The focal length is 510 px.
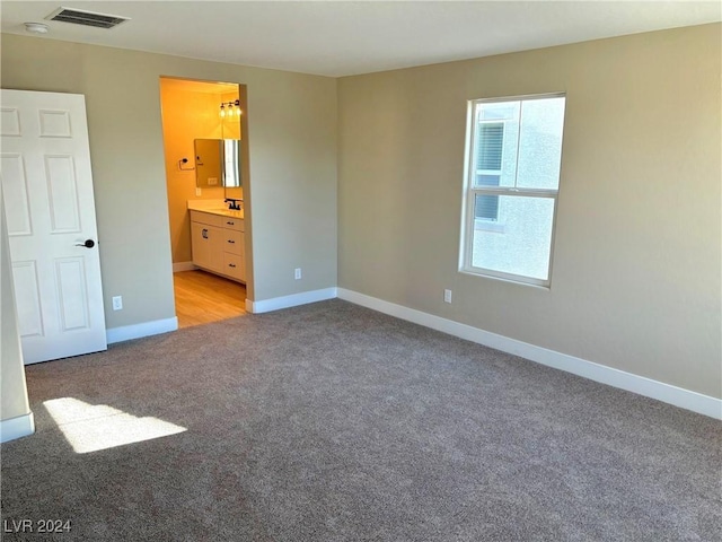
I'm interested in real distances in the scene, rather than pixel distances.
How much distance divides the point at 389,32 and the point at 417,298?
2.48 m

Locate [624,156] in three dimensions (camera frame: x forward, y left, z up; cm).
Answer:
(336, -175, 76)

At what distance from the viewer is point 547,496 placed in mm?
2400

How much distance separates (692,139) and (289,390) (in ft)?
9.85

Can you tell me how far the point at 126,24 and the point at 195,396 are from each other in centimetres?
244

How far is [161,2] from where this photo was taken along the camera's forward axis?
2.72m

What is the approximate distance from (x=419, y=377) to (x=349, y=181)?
99.6 inches

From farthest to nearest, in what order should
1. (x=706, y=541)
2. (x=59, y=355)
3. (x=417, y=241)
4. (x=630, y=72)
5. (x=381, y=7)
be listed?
(x=417, y=241)
(x=59, y=355)
(x=630, y=72)
(x=381, y=7)
(x=706, y=541)

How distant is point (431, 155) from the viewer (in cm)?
455

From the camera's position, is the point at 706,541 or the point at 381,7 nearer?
the point at 706,541

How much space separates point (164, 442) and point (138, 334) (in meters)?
1.89

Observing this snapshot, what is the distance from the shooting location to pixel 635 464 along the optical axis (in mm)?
2662

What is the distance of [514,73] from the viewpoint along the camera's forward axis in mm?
3850

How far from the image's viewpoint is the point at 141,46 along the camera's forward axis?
12.9ft

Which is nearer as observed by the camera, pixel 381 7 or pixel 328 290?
pixel 381 7

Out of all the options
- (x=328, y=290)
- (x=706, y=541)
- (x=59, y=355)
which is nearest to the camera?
(x=706, y=541)

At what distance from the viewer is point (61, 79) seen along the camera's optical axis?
3754 mm

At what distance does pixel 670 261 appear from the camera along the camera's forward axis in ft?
10.6

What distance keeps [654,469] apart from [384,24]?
291 cm

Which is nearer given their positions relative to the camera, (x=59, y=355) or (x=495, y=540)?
(x=495, y=540)

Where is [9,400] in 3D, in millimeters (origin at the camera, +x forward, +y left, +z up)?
(2771, 1924, -707)

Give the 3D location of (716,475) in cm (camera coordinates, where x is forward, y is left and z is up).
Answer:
(257, -181, -104)

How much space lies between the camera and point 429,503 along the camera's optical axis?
234 centimetres
